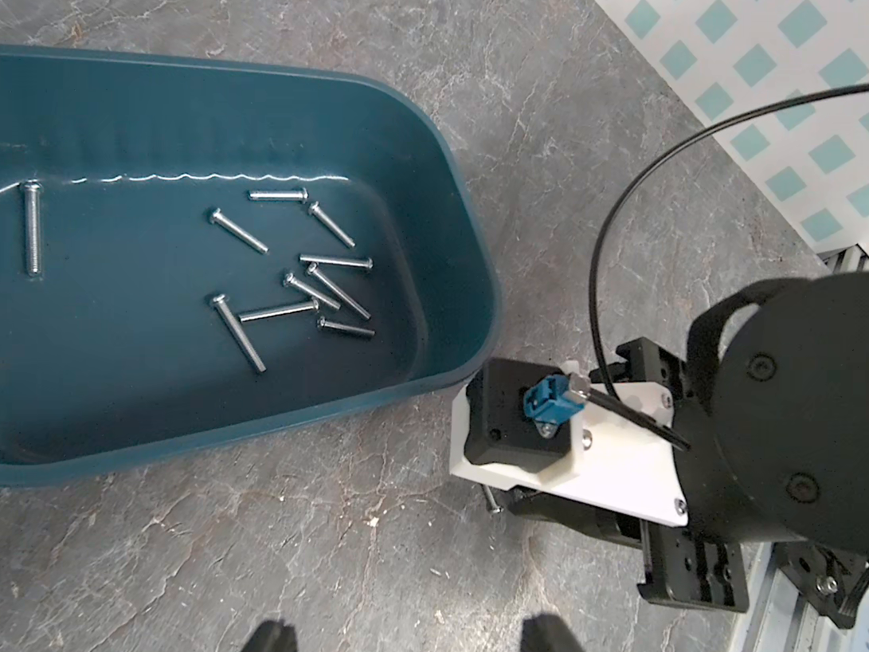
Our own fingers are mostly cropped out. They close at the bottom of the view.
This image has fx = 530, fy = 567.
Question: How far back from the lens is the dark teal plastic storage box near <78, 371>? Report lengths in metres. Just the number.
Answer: 0.234

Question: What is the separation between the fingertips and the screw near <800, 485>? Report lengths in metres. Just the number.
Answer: 0.113

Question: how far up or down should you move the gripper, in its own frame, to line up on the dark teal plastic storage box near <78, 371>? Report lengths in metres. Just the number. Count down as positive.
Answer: 0.026

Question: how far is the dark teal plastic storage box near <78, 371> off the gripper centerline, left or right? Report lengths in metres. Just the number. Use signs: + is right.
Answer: -0.141

